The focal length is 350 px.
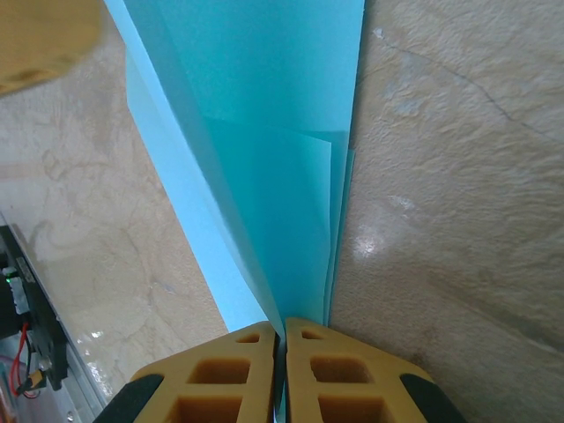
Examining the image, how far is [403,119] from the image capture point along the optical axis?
0.211ft

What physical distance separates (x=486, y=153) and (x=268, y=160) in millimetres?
48

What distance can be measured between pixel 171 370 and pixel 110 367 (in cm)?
18.9

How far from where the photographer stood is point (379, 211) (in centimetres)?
7.1

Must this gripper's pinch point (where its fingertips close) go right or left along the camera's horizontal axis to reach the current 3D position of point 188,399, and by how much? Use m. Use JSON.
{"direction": "left", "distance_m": 0.016}

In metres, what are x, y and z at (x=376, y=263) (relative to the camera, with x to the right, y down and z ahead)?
(0.021, 0.012, 0.073)

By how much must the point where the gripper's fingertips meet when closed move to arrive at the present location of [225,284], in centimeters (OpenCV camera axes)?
(-1.9, -1.0, 1.9)

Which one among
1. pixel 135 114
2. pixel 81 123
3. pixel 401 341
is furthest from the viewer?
pixel 81 123

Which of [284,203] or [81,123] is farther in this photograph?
[81,123]

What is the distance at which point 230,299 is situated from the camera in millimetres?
112

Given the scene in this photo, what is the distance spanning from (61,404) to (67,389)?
4.2 cm

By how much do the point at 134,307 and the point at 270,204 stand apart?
4.73 inches

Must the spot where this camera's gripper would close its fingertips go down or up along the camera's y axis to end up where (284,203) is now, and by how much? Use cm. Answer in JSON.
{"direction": "up", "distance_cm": 3.5}

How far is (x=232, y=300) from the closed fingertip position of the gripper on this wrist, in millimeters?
24

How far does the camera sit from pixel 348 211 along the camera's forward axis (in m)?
0.076

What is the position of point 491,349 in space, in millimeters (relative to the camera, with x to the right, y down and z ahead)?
(37, 25, 61)

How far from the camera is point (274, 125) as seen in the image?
84 millimetres

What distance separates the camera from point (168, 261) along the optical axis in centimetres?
13.8

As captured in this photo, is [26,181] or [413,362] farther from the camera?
[26,181]

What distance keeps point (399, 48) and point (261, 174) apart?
4.3 centimetres

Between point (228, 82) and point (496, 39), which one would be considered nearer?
point (496, 39)

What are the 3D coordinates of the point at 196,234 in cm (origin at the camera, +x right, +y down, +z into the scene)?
(-2.9, 0.9, 12.0)

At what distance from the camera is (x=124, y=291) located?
0.177 metres

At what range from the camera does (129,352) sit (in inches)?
7.43

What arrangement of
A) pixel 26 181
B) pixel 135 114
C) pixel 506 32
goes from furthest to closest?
pixel 26 181, pixel 135 114, pixel 506 32

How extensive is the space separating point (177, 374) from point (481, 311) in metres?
0.056

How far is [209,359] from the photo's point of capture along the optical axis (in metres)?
0.071
